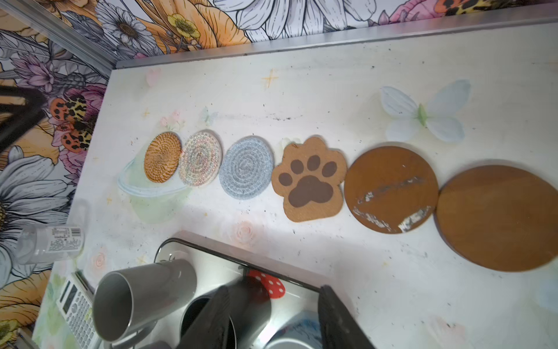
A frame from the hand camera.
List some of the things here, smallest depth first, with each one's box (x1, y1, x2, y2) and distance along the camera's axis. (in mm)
blue white cup: [265, 311, 323, 349]; 194 mm
black mug: [180, 276, 271, 349]; 252 mm
brown round coaster: [344, 146, 438, 234]; 257 mm
gray mug: [92, 259, 197, 349]; 293 mm
paw shaped coaster: [271, 137, 347, 222]; 304 mm
metal tray: [137, 232, 329, 349]; 339 mm
blue woven coaster: [219, 136, 274, 200]; 347 mm
multicolored woven coaster: [179, 131, 222, 186]; 387 mm
brown round coaster: [144, 132, 181, 183]; 430 mm
white calculator: [56, 273, 101, 349]; 439 mm

